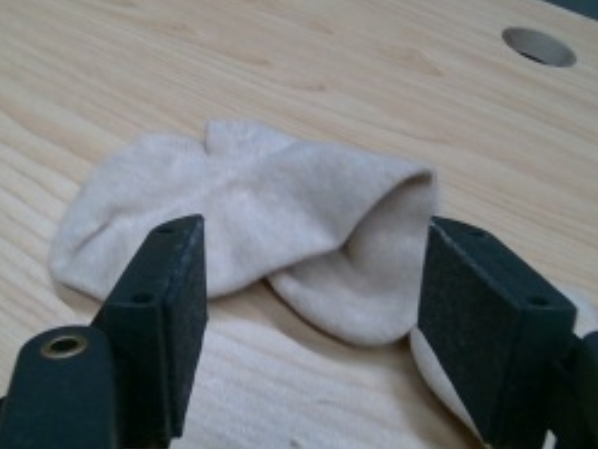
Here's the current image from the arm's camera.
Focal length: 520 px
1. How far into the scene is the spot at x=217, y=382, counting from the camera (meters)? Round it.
~0.15 m
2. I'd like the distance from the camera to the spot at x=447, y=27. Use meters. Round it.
~0.34 m
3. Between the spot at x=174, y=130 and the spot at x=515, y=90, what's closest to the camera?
The spot at x=174, y=130
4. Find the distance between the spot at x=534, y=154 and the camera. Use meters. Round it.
~0.26 m
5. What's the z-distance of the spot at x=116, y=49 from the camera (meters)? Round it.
~0.25 m
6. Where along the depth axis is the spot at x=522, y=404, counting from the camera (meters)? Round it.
~0.08 m
